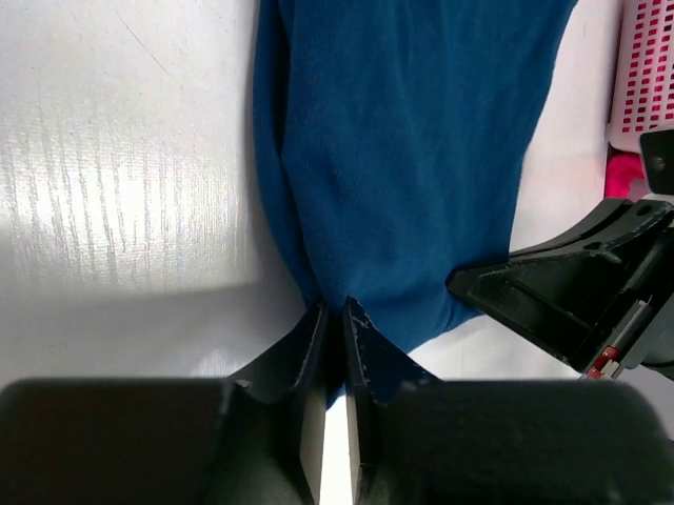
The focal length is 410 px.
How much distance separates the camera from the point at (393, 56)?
6.4 inches
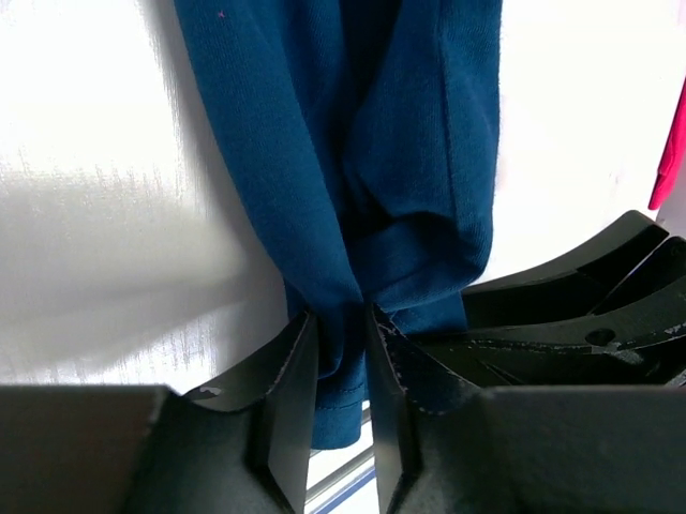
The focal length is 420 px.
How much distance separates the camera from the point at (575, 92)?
11.0 inches
